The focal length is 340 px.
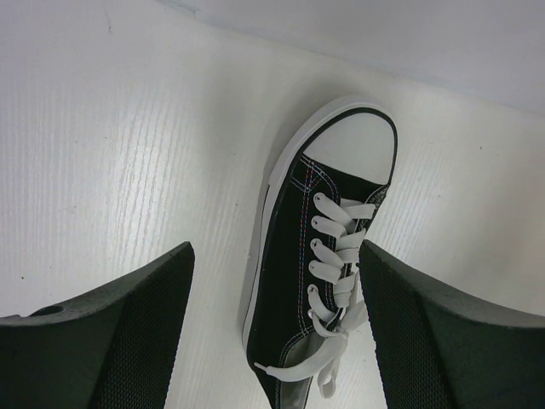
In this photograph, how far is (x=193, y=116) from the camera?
0.821 feet

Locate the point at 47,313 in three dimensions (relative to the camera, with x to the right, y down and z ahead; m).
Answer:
(-0.051, 0.024, 0.073)

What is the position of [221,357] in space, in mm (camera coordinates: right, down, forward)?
(-54, 147, 322)

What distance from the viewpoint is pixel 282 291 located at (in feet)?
0.831

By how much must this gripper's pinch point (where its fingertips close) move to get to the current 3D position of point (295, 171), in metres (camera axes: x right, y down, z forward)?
(0.015, -0.044, 0.098)

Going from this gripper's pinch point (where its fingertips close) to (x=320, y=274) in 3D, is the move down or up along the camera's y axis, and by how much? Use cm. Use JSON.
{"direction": "down", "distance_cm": 2.8}

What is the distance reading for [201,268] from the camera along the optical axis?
28.9 cm

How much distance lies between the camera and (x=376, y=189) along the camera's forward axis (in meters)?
0.243

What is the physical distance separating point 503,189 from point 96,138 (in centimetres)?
36.3

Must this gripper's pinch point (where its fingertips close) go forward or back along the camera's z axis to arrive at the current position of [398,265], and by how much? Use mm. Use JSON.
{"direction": "back", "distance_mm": 37}

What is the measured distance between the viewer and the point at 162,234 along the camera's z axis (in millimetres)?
273

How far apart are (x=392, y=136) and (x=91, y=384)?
0.227m

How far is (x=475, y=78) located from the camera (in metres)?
0.281

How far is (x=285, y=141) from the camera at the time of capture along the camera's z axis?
26.9cm

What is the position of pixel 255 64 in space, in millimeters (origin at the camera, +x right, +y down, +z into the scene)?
(-16, -105, 247)

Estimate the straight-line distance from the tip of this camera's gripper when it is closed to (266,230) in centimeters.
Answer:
12.4

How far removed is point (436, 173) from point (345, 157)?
4.59 inches

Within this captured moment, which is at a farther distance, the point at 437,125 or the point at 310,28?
the point at 437,125

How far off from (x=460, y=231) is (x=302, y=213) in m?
0.183

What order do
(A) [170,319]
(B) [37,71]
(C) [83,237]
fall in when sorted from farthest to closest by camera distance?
(C) [83,237] → (B) [37,71] → (A) [170,319]

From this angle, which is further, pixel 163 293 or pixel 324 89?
pixel 324 89

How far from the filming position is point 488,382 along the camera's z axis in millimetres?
60

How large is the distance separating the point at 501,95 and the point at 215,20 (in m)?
0.249

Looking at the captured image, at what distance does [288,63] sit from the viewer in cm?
25.1

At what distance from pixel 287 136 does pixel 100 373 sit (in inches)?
8.74

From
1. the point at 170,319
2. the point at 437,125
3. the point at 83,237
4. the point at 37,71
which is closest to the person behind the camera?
the point at 170,319
